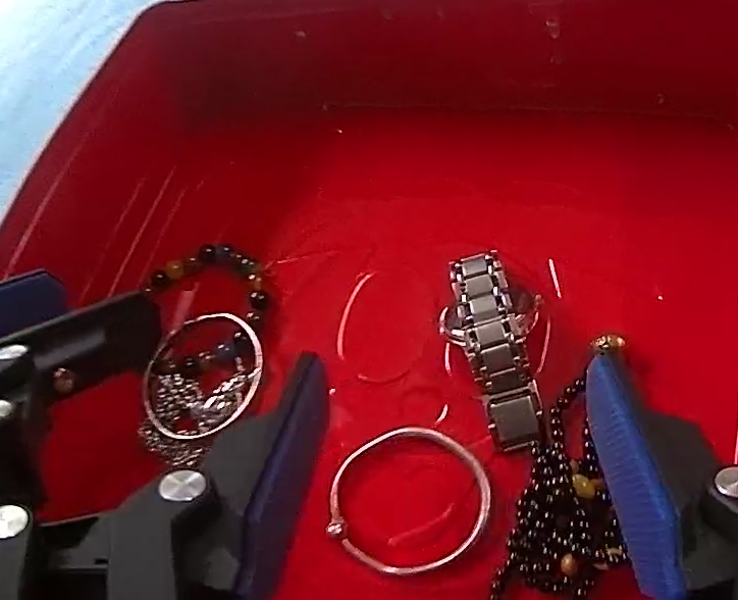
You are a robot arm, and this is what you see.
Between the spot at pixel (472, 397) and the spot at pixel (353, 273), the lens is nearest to the spot at pixel (472, 397).
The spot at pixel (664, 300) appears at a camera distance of 185 mm.
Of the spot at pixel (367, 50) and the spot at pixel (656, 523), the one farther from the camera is the spot at pixel (367, 50).
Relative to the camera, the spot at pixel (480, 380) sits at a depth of 180 mm.
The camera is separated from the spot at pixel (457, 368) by 198 mm.
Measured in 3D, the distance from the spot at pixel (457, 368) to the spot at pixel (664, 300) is 70 mm.
